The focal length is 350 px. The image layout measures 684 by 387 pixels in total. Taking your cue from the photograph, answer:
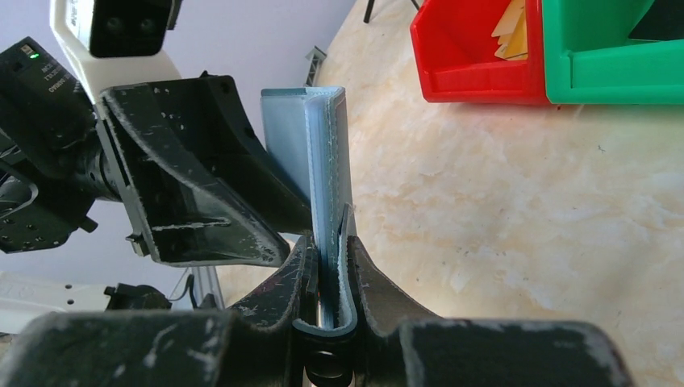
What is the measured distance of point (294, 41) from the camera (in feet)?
2.349

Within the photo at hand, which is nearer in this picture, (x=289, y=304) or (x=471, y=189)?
(x=289, y=304)

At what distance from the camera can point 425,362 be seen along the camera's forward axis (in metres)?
0.031

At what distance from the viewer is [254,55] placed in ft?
2.271

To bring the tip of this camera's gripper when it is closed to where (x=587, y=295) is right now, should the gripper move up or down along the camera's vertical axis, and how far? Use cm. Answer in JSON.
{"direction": "down", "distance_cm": 3.2}

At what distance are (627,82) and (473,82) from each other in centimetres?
10.6

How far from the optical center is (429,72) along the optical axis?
30.2 centimetres

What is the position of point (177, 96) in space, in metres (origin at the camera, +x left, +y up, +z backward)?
(0.096, 0.058, -0.202)

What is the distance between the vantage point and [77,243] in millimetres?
669

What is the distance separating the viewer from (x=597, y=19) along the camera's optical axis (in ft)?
0.659

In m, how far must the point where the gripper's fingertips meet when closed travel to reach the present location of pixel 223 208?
0.065

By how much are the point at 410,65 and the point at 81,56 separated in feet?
1.121

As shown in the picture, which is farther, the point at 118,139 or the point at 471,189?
the point at 471,189

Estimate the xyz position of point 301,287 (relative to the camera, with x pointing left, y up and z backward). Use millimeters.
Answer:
(11, -24, -90)

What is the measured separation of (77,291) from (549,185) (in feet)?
1.658

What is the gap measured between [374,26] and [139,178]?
0.493m

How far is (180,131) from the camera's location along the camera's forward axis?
20.3cm

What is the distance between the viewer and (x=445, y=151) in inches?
12.35

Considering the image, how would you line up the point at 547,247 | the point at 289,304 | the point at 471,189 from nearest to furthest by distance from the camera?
1. the point at 289,304
2. the point at 547,247
3. the point at 471,189

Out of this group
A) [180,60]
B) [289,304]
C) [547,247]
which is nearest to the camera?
[289,304]

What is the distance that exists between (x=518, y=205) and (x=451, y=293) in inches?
3.00

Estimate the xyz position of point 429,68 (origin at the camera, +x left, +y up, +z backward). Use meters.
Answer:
(-0.076, 0.111, -0.303)

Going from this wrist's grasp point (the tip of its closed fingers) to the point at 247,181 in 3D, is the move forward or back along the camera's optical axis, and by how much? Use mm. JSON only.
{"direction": "forward", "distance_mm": 64}

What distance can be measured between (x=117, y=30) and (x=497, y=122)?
10.41 inches

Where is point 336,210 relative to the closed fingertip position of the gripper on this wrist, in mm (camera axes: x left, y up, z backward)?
(-2, 15, 23)

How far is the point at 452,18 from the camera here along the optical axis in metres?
0.302
